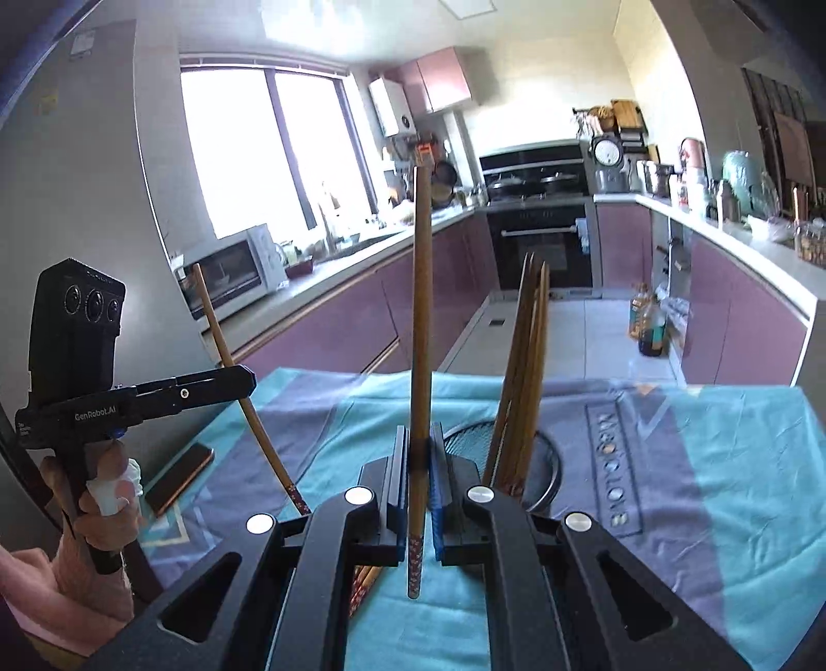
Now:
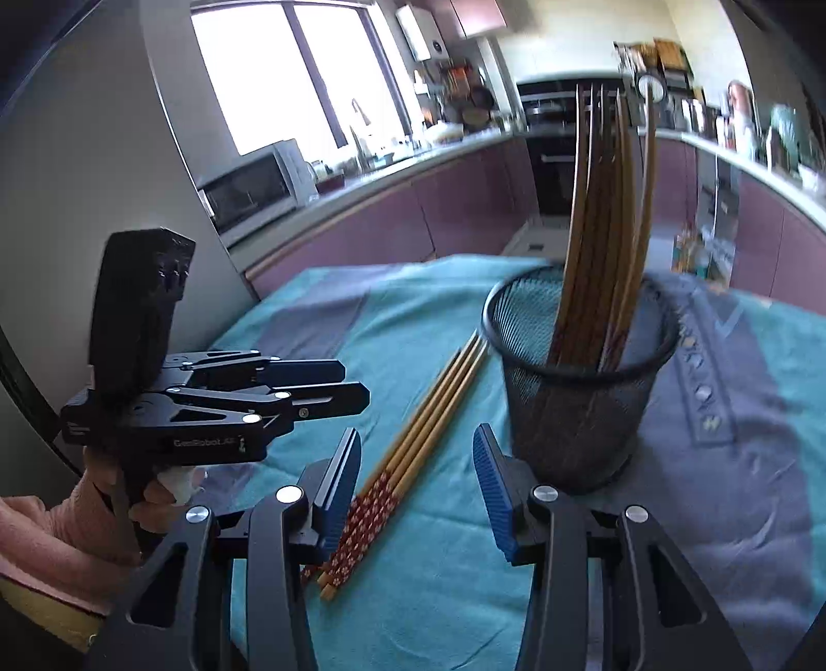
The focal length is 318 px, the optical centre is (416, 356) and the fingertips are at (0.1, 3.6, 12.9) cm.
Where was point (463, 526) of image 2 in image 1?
[418, 605]
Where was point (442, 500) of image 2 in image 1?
[401, 587]
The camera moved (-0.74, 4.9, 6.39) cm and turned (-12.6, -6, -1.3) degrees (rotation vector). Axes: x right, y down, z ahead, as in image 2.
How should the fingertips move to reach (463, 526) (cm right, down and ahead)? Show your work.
In image 1: (418, 605)
Lens distortion: too large to triangulate
Depth by eye ≈ 15.9 cm
Right of the camera ≈ 2.7 cm
Down from the camera ≈ 9.5 cm
Offset = (right, down, depth) - fingertips = (2.7, 9.5, 15.9) - (0.1, 3.6, 12.9) = (2.6, 5.9, 3.0) cm
Between the fingers? no
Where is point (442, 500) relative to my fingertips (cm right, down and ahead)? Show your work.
In image 1: (401, 587)
Lens distortion: too large to triangulate
Depth by eye ≈ 17.5 cm
Right of the camera ≈ 1.6 cm
Down from the camera ≈ 8.5 cm
Offset = (right, down, depth) - fingertips = (1.6, 8.5, 17.5) - (0.1, 3.6, 12.9) = (1.5, 4.9, 4.6) cm
Between the fingers? no
